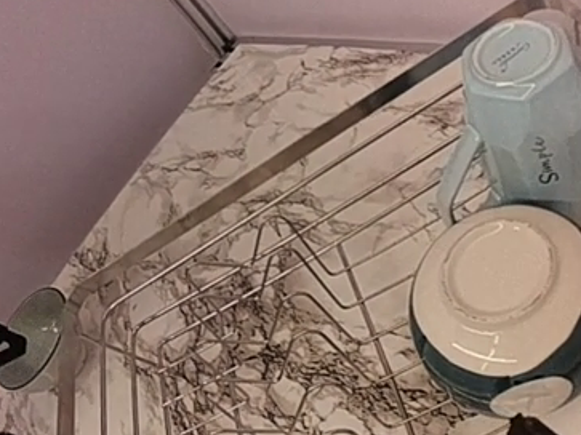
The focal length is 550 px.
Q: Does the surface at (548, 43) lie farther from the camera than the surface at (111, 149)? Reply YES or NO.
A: NO
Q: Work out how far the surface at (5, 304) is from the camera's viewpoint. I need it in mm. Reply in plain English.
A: 665 mm, roughly.
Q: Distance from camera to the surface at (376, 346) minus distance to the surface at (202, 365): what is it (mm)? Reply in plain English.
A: Depth difference is -71 mm.
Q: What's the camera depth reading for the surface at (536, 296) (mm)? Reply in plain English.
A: It's about 229 mm away.
